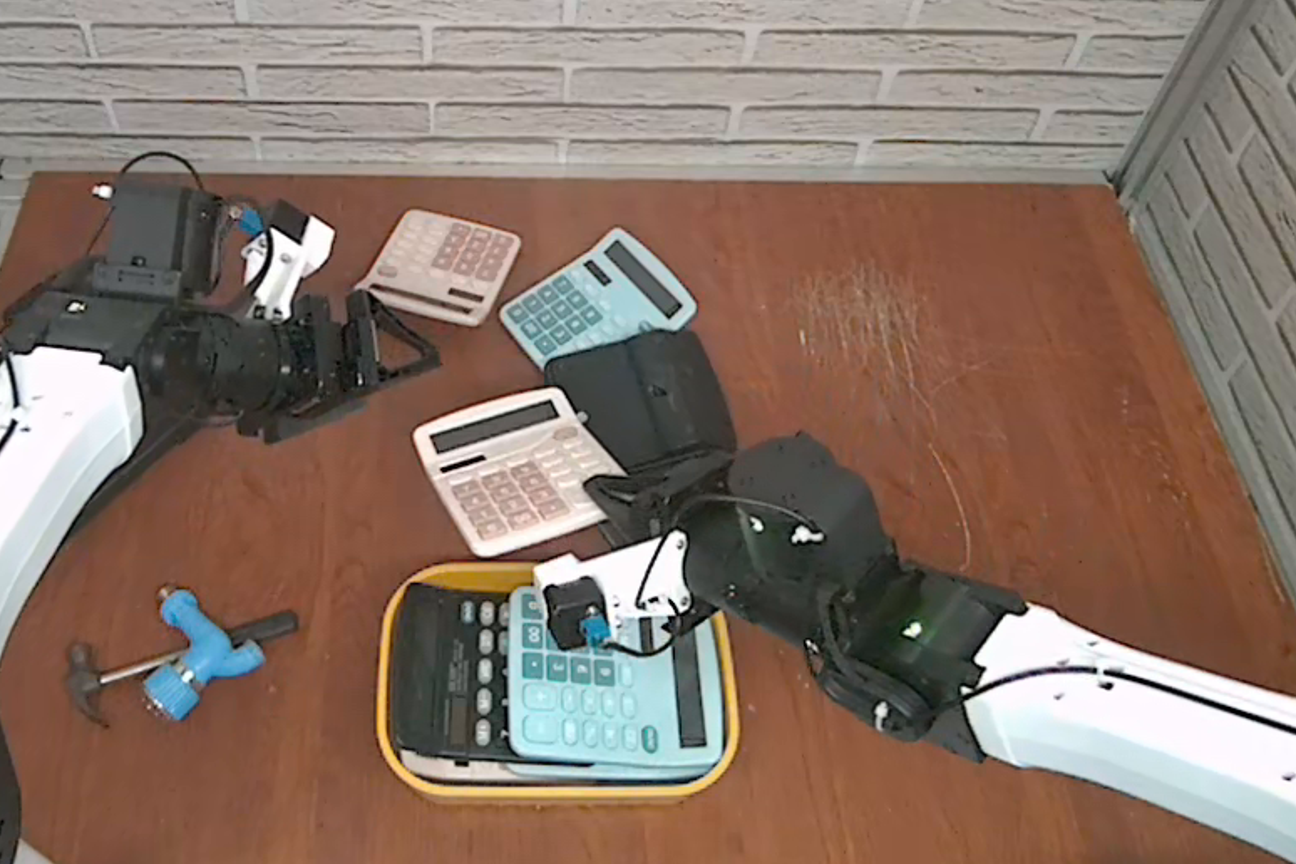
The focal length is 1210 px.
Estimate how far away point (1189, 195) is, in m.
1.19
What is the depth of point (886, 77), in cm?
118.4
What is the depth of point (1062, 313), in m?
1.13
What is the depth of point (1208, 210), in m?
1.15
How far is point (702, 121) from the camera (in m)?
1.22
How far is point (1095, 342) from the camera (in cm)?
110.7
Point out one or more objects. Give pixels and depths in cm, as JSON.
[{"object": "teal calculator keys up", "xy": [617, 290], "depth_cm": 110.4}, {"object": "black calculator face down", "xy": [665, 396], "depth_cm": 101.4}, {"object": "blue handled hammer", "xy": [174, 685], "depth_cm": 86.2}]
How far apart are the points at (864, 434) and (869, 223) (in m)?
0.25
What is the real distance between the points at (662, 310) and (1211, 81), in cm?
56.2
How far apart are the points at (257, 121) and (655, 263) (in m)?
0.43
